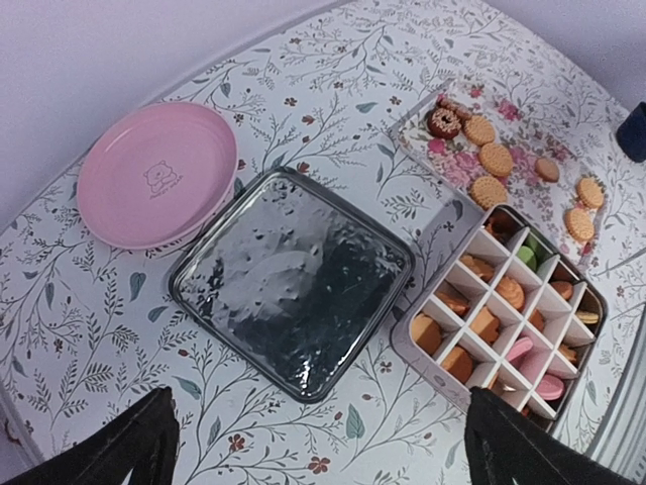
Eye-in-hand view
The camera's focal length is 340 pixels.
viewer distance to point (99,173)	35 cm
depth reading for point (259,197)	36 cm
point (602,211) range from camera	38 cm
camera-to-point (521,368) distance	28 cm
